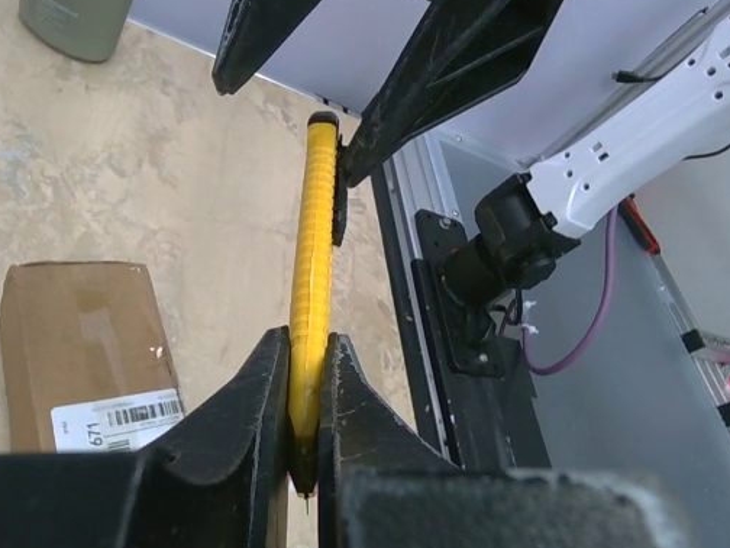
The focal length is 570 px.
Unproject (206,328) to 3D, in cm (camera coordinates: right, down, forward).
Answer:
(-11.9, 4.1, 42.0)

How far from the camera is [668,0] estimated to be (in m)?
0.688

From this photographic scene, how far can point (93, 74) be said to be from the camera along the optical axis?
0.486 meters

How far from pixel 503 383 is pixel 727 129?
0.296m

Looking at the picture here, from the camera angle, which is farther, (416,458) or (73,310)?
(73,310)

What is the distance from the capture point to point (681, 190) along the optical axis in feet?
7.887

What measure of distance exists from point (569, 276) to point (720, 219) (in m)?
1.842

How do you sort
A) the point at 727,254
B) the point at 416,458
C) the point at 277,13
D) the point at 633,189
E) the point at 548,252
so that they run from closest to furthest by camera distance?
the point at 416,458
the point at 277,13
the point at 633,189
the point at 548,252
the point at 727,254

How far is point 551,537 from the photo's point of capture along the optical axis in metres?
0.032

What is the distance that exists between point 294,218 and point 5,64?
274 mm

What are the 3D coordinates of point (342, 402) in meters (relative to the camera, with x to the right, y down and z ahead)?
(-0.004, 0.022, 0.097)

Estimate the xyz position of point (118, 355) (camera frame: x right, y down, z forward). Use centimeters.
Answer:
(-13.2, 4.4, 29.7)

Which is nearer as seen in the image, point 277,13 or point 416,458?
point 416,458

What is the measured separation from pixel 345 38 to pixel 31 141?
1.279 feet

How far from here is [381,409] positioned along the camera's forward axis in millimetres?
94

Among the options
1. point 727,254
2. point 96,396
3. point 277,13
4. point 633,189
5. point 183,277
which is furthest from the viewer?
point 727,254

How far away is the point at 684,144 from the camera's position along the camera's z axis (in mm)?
430

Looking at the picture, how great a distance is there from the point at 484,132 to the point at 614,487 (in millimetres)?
843

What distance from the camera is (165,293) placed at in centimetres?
41.5

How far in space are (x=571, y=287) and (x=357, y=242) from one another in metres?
0.344

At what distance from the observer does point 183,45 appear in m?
0.583

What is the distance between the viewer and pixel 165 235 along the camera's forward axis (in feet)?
1.452
